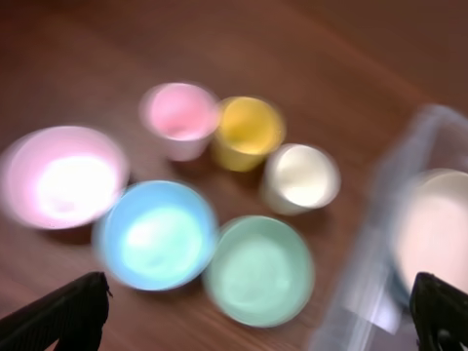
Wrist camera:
The answer for where the container at pixel (x=447, y=142) is vertically in the image relative to the green bowl at pixel (x=257, y=277) is up.
Which way the container at pixel (x=447, y=142) moves to reach the pink bowl at pixel (x=60, y=175), left or right in the image: left.
the way the blue bowl at pixel (x=156, y=233) has to move sideways to be horizontally centred in the shot: right.
To place the green bowl at pixel (x=257, y=277) at the blue bowl at pixel (x=156, y=233), the robot would have to move it horizontally to the left in the image.
the on-screen vertical direction for getting the container at pixel (x=447, y=142) to the blue bowl at pixel (x=156, y=233) is down
Considering only the image's vertical axis, the way the green bowl at pixel (x=257, y=277) lies from the pink bowl at pixel (x=60, y=175) is down.
